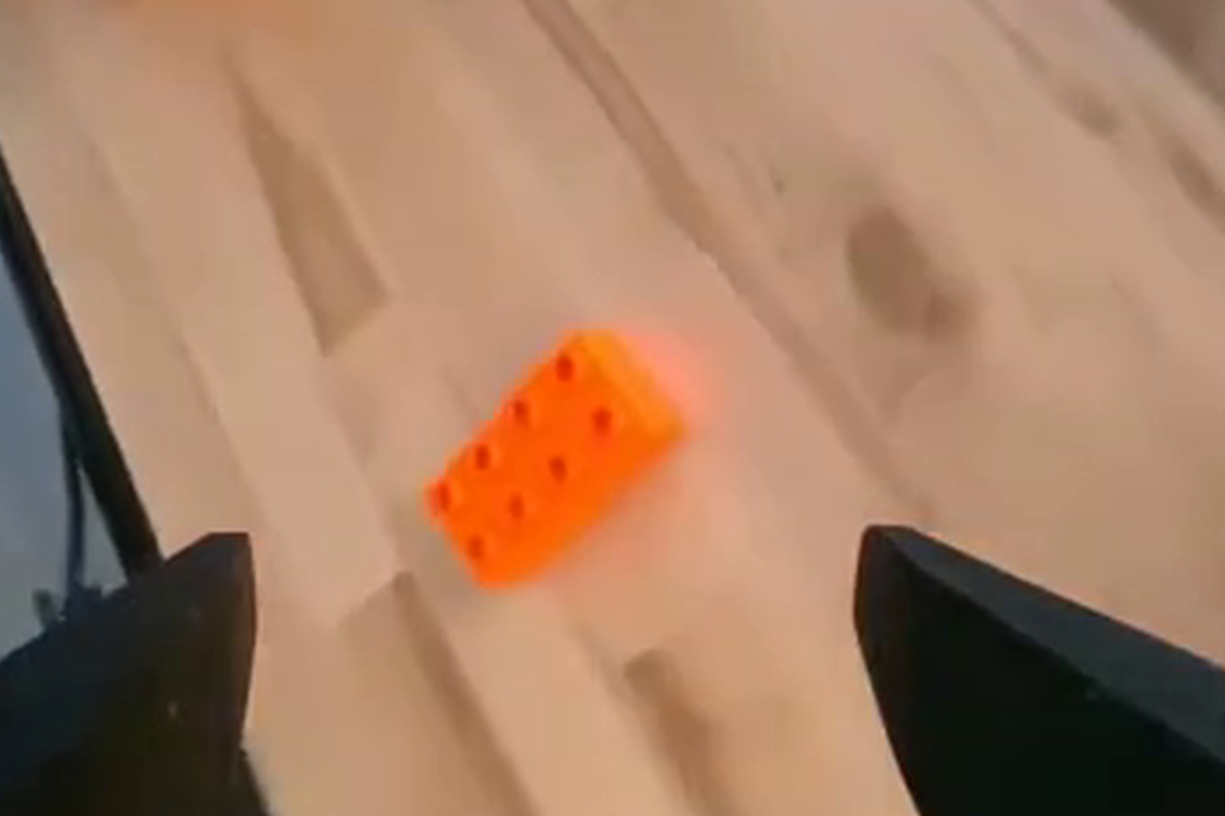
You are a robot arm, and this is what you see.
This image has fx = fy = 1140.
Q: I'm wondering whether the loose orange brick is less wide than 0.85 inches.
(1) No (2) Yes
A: (1)
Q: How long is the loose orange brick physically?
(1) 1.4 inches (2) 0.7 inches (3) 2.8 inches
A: (3)
